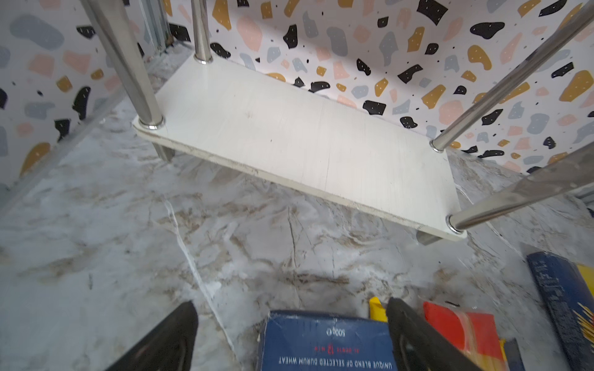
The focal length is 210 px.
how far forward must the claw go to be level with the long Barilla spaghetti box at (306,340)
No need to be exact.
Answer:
6 cm
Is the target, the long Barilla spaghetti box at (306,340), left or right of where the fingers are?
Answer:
right
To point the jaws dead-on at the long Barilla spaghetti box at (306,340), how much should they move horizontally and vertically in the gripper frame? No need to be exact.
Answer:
1 cm to the right, 12 cm down
